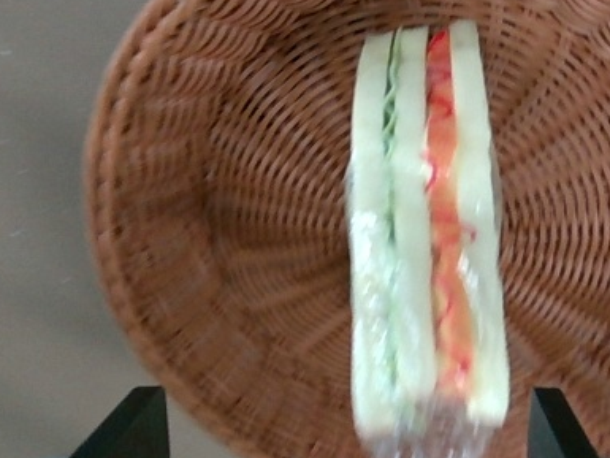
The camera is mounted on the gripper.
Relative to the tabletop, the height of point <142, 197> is 39 millimeters.
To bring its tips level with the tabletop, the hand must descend 152 millimeters.
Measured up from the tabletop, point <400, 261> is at 98 millimeters.
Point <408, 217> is 89 millimeters above the tabletop.
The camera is 281 millimeters above the tabletop.
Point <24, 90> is 0 millimeters above the tabletop.
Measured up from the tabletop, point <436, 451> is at 124 millimeters.
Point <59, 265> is 0 millimeters above the tabletop.
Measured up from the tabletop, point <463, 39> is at 38 millimeters.
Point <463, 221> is 89 millimeters above the tabletop.
